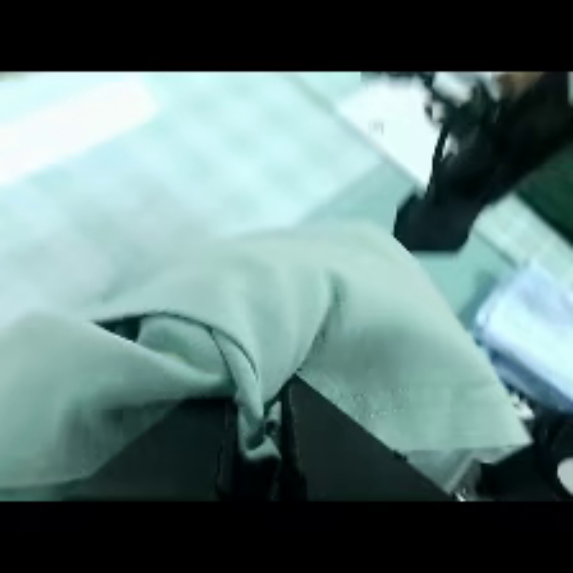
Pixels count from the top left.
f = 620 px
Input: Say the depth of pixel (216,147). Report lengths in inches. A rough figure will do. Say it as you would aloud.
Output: Thirty-one inches
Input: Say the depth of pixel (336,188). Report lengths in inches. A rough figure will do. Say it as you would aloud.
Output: Thirty-two inches
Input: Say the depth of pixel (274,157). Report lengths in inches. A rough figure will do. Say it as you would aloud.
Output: Thirty-two inches
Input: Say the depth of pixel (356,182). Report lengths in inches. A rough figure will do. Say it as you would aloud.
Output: Thirty-three inches
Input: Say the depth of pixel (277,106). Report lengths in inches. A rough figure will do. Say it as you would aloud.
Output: Thirty-five inches
